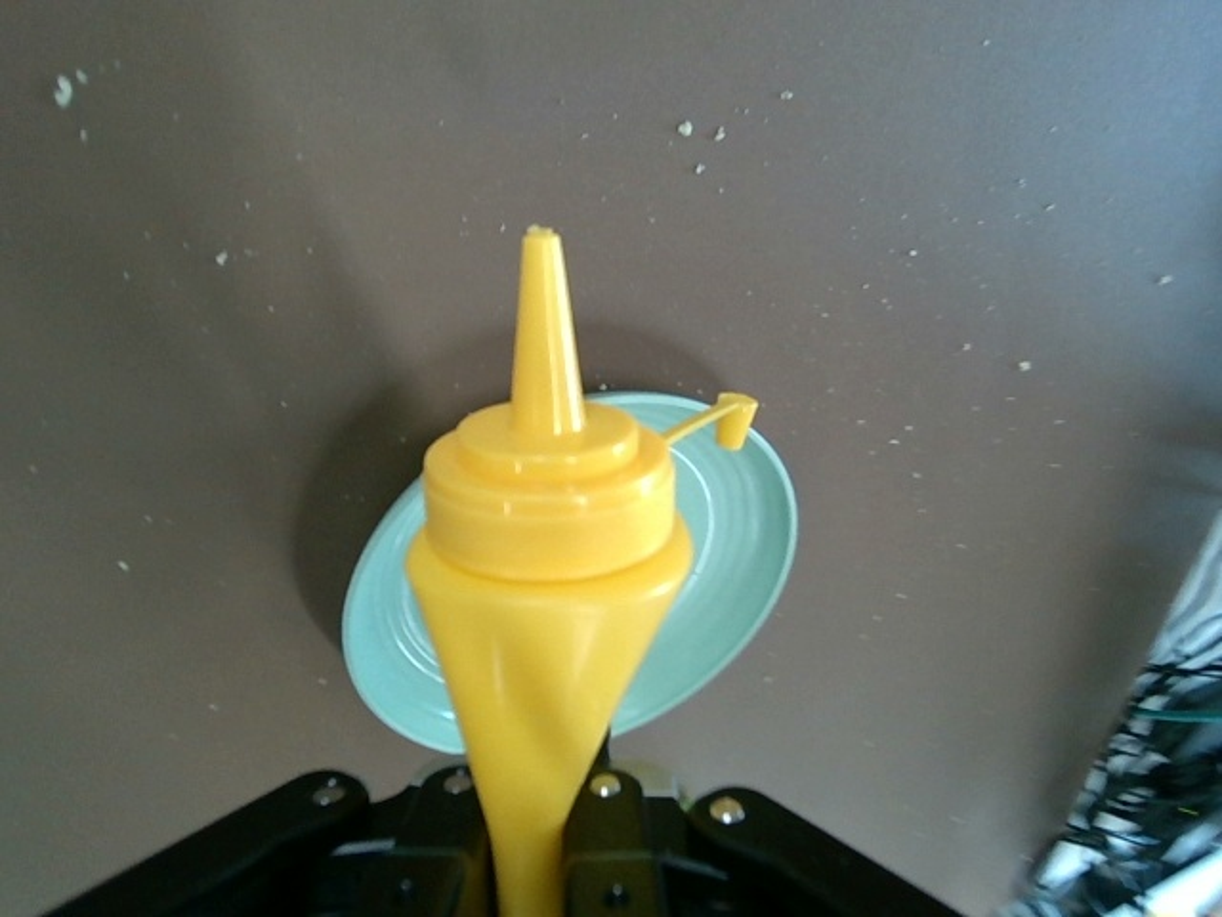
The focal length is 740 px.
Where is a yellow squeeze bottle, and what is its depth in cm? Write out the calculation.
Pixel: (548, 558)
Edges: (421, 533), (658, 624)
Size in the image = √((658 - 421)² + (624 - 533)²) = 254 px
Real size ≈ 3.7 cm
Distance from the camera = focal length · real size / size in the image = 740 · 3.7 / 254 = 10.8 cm
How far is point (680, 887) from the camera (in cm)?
10.6
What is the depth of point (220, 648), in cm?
28.7
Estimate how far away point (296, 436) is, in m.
0.251
